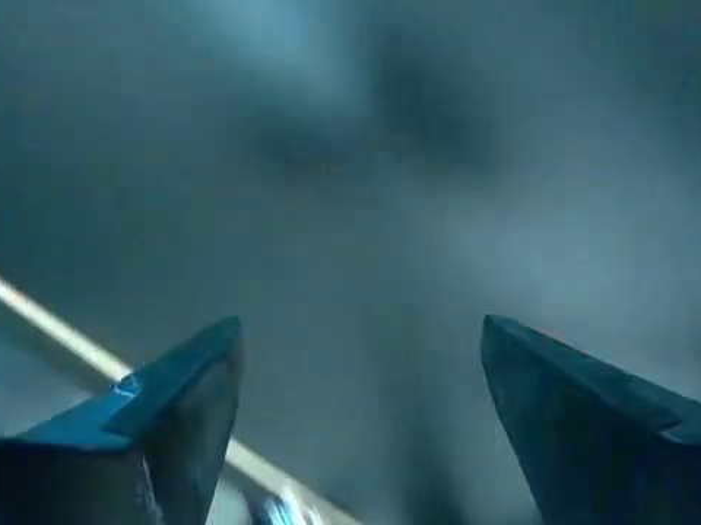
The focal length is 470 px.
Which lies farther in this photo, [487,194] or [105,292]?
[105,292]

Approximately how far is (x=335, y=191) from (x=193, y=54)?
2.69 inches

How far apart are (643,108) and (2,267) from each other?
25.6 centimetres

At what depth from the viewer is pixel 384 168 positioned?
6.81 inches

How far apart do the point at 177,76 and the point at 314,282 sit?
3.58 inches

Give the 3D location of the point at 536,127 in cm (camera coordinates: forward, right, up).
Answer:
(16.4, 6.3, 4.6)

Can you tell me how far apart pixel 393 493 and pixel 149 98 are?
20.3 centimetres

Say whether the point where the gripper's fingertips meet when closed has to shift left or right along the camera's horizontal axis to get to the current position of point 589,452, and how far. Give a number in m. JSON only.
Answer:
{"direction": "right", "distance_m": 0.032}

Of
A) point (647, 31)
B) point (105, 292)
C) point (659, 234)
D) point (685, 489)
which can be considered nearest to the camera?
point (685, 489)

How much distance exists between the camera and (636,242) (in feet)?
0.580

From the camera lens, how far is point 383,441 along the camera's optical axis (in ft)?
0.716

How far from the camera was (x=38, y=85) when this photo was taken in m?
0.170

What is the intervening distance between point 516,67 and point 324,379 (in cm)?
14.1

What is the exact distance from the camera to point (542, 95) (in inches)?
6.32

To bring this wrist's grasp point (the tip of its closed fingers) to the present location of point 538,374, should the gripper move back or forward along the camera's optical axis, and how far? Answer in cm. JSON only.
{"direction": "back", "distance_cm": 2.1}

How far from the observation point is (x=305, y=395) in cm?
21.2

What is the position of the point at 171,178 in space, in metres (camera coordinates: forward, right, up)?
(0.180, -0.068, 0.032)

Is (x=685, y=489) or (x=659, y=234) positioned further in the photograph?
(x=659, y=234)

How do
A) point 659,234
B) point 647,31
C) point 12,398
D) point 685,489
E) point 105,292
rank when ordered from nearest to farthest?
point 685,489 < point 647,31 < point 659,234 < point 105,292 < point 12,398

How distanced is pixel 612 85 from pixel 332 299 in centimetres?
12.3

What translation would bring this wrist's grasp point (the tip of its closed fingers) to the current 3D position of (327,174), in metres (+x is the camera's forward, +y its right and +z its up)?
(0.066, -0.014, 0.051)

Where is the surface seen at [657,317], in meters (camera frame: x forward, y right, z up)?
(0.186, 0.117, -0.021)

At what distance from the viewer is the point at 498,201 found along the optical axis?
0.175 m

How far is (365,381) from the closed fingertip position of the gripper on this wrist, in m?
0.103

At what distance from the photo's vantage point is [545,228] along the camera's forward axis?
0.177 meters

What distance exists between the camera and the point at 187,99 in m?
0.169
